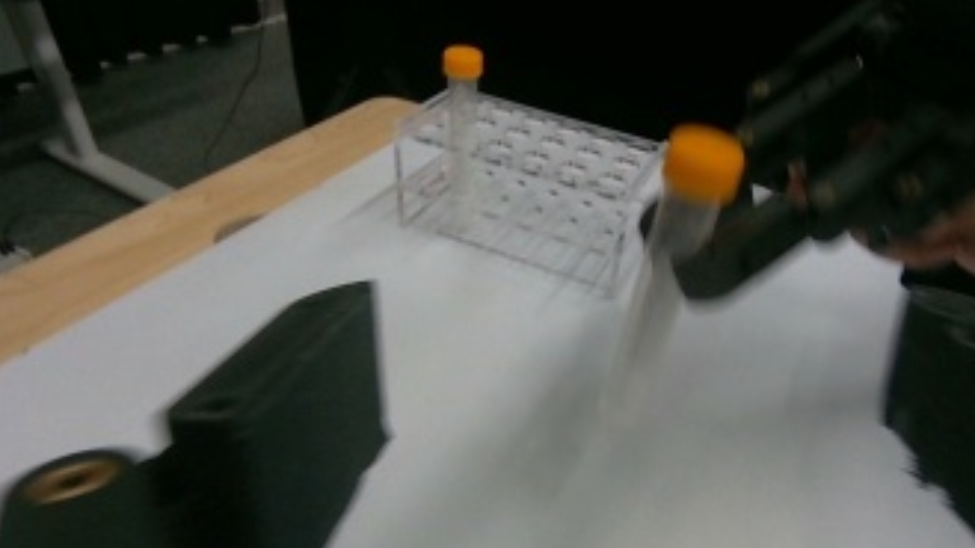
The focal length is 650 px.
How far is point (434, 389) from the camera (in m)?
0.32
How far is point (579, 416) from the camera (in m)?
0.32
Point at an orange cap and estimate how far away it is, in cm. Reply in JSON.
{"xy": [703, 164], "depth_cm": 17.1}
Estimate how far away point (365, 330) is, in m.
0.10
